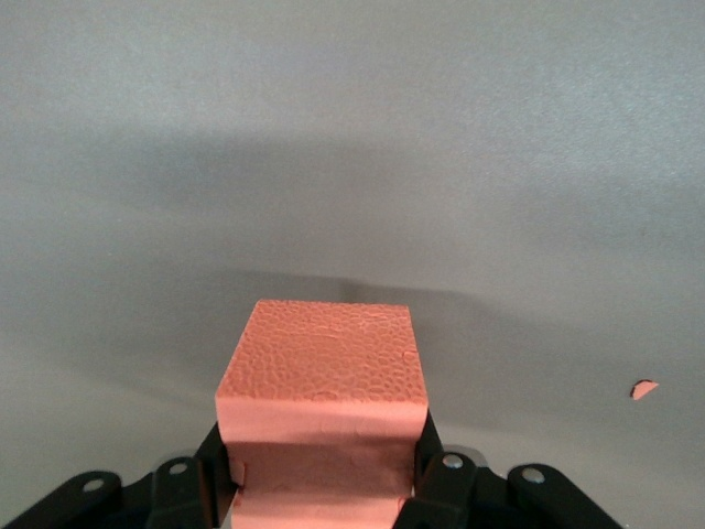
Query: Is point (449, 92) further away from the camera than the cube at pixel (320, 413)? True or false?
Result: True.
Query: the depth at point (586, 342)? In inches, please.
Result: 8.1
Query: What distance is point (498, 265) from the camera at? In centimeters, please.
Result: 20.1
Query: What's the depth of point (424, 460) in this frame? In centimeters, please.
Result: 12.0
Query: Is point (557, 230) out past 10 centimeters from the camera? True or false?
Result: True.
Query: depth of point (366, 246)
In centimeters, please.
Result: 20.7
